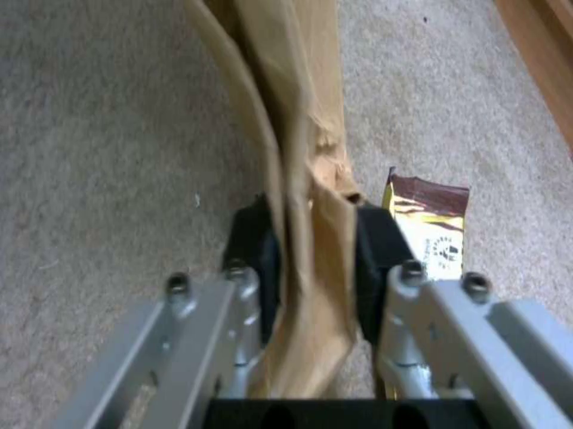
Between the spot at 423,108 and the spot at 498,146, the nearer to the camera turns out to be the spot at 423,108.
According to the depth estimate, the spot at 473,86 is 32.8 centimetres from the camera.
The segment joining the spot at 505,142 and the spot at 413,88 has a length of 13.0 centimetres.
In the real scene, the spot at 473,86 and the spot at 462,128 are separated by 8.3 centimetres, point to point.
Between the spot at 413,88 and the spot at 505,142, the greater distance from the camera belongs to the spot at 505,142.
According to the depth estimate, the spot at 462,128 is 27.6 centimetres from the camera.
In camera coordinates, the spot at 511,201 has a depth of 26.3 centimetres.
